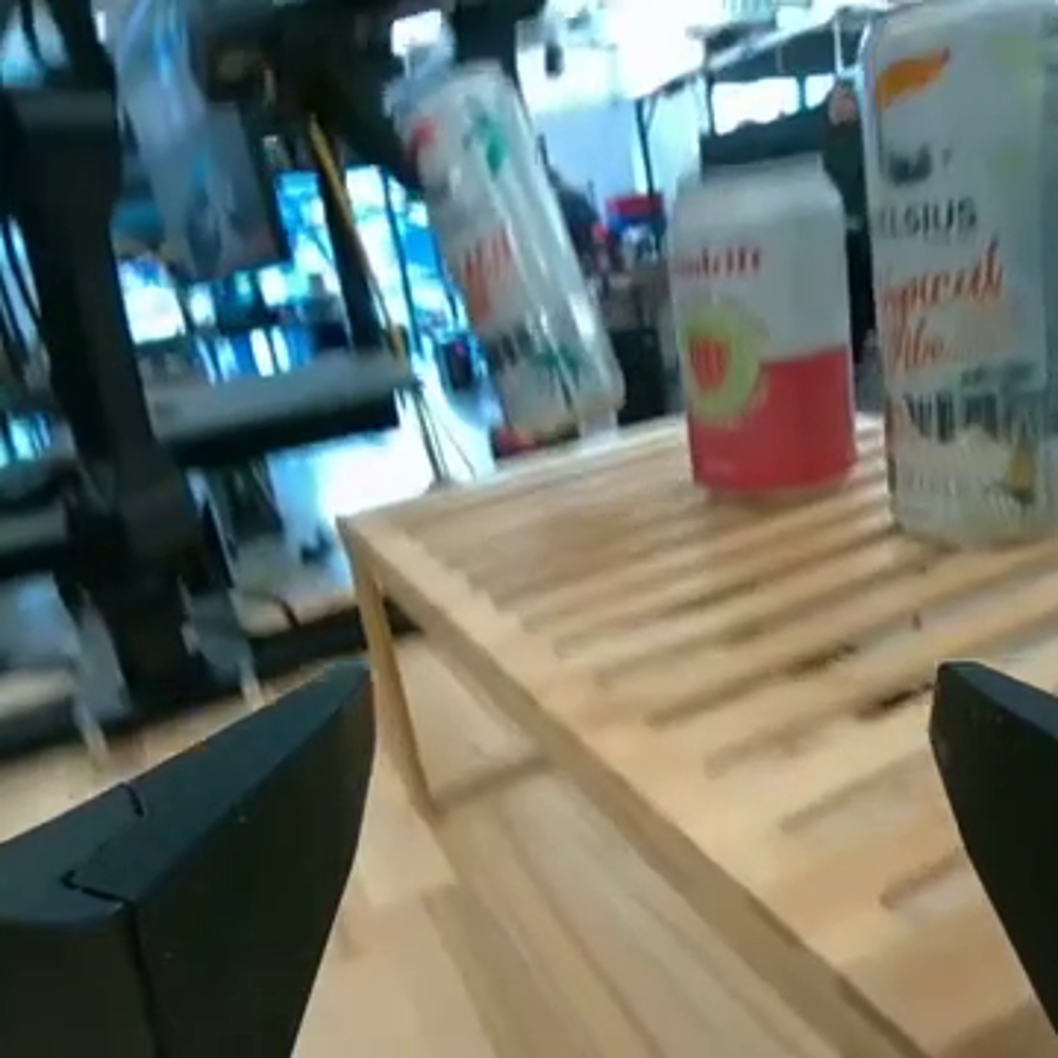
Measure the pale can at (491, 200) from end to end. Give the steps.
Real span ≈ 16.4 cm
Opposite edges: (445, 71), (573, 428)
Span in pixels = sqrt((573 - 445)^2 + (428 - 71)^2) = 379 px
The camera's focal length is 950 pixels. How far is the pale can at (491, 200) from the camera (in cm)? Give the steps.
Depth = focal length * real span / span in pixels = 950 * 16.4 / 379 = 41.1 cm
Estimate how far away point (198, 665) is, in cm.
68.5
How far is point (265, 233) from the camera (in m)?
1.042
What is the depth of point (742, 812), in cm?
18.6
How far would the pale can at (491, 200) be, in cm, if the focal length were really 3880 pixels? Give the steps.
Depth = focal length * real span / span in pixels = 3880 * 16.4 / 379 = 167.9 cm
